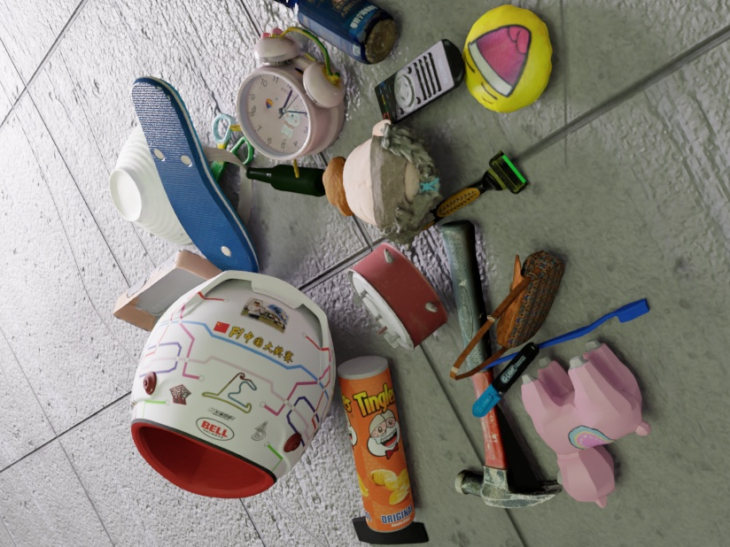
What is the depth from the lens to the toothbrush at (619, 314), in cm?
79.6
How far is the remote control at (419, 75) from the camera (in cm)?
80.2
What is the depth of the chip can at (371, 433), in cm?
99.9
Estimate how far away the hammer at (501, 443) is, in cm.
87.0
